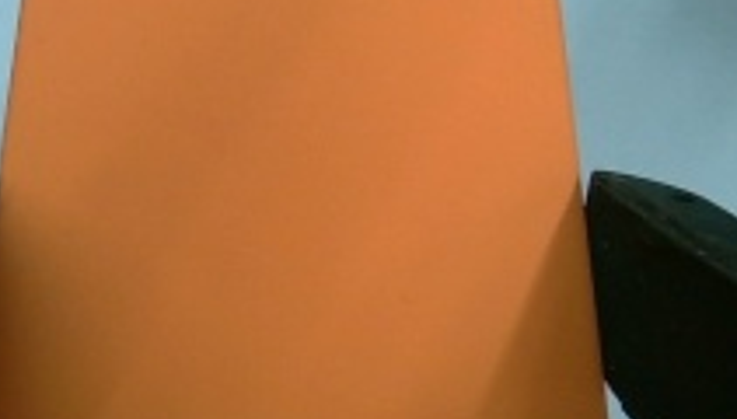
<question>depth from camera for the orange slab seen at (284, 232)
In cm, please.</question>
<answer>Close to 8.5 cm.</answer>
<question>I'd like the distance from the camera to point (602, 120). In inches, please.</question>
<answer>Roughly 10.5 in.</answer>
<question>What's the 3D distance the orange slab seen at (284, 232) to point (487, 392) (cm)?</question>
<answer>I get 2.9 cm.</answer>
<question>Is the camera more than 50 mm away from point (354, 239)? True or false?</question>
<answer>true</answer>
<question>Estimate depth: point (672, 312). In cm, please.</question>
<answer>I'd estimate 8.6 cm.</answer>
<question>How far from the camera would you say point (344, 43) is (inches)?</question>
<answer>3.7 in from the camera.</answer>
